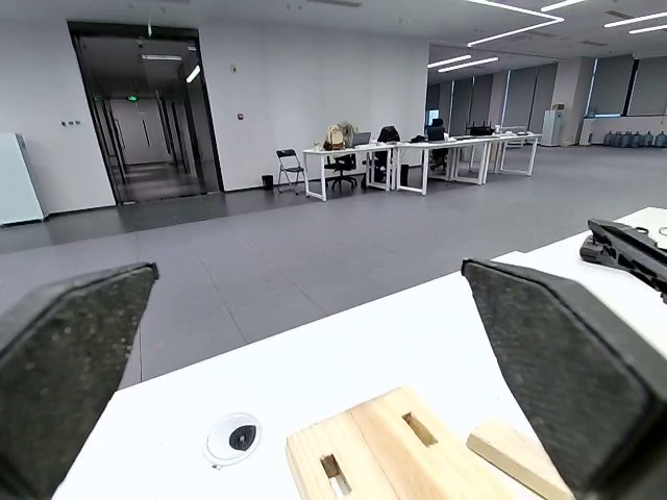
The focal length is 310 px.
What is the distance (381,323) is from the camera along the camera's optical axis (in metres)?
0.499

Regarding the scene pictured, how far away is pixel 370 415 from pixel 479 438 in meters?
0.106

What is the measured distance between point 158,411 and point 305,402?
0.161 metres

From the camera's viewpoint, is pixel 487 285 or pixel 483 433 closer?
pixel 487 285

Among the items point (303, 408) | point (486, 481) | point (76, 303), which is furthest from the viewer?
point (303, 408)

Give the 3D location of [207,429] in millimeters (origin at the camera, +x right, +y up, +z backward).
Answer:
(-123, -173, -325)

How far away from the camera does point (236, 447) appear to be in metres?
0.306

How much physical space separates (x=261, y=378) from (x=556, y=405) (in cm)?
37.4

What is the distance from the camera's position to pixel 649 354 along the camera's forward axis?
45 millimetres

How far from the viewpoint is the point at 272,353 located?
0.436m

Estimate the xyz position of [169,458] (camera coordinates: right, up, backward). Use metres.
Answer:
(-0.149, -0.185, -0.296)

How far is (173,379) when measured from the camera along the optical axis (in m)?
0.395

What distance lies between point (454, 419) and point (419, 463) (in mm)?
89

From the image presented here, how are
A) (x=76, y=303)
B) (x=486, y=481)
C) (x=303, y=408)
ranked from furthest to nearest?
1. (x=303, y=408)
2. (x=486, y=481)
3. (x=76, y=303)

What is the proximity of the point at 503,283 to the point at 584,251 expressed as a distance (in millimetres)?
794

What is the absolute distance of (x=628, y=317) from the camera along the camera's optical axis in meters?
0.471

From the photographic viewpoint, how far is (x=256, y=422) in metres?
0.331

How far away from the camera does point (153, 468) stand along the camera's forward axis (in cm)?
28.8

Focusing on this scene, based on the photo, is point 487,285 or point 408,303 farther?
point 408,303

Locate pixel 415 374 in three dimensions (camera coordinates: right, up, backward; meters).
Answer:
(0.108, -0.140, -0.390)

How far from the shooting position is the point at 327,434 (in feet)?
0.942

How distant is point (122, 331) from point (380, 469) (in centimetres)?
24.8

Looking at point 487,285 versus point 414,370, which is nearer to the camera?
point 487,285
